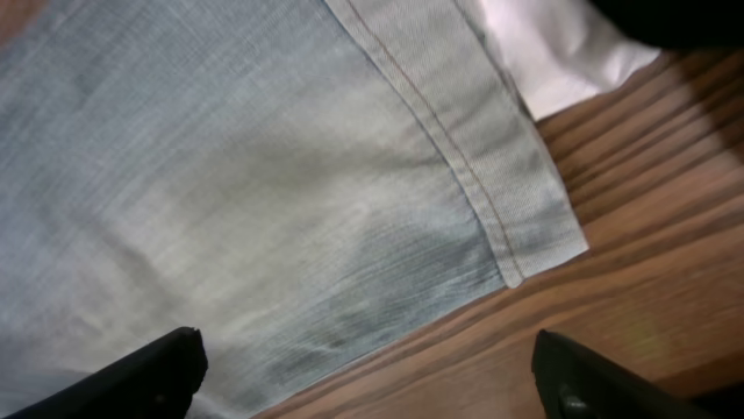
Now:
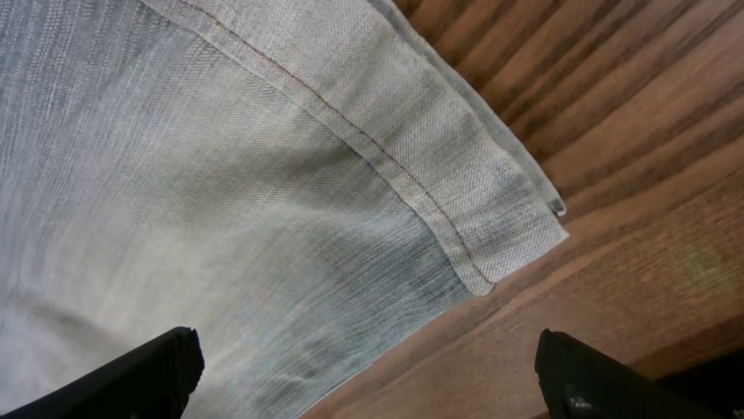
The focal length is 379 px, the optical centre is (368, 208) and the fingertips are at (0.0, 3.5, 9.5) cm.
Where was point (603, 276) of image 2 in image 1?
[578, 329]
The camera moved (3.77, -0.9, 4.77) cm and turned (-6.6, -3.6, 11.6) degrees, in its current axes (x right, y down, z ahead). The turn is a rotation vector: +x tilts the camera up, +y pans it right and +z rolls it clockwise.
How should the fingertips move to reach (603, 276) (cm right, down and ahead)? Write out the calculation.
In image 1: (578, 329)
Lens distortion: small
With the camera's turn undone = (578, 329) rotated by (6.6, 3.6, -11.6) degrees = (621, 239)
Parallax in y = 239 - 276 = -37 px
Pixels from centre = 239 - 208 = 31 px
Depth = (focal length * move down - pixels from centre * move ahead) / parallax = (379 * (-0.9) - 31 * 4.77) / (-37) = (-341.1 - 147.87) / (-37) = -488.97 / (-37) = 13.2 cm
Right of the camera = (x - centre x) * depth / focal length = (603 - 368) * 13.2 / 379 = 8.2 cm
Down from the camera = (y - centre y) * depth / focal length = (276 - 208) * 13.2 / 379 = 2.4 cm
Offset = (right, down, depth) - fingertips = (8.2, 2.4, 13.2) - (0.0, 3.5, 9.5) = (8.2, -1.1, 3.7) cm
Would the fingertips close on that exact spot? no
